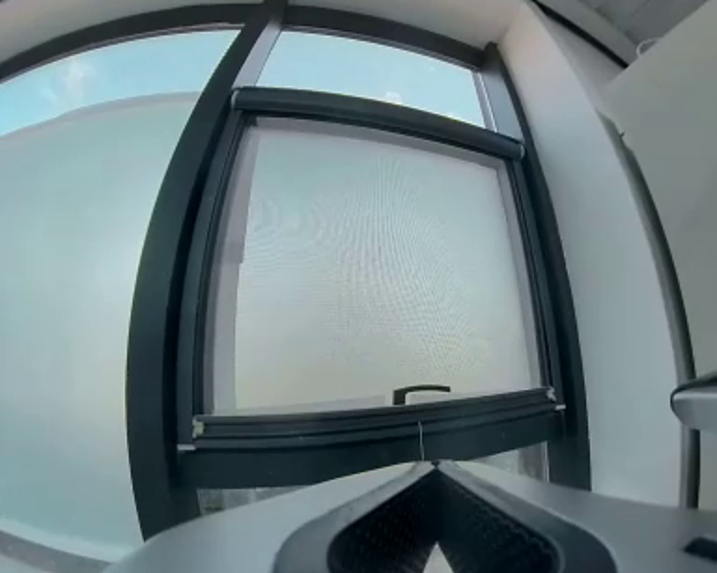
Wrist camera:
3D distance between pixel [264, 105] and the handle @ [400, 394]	75 cm
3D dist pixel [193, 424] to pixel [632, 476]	82 cm
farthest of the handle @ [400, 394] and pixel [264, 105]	Pixel [264, 105]
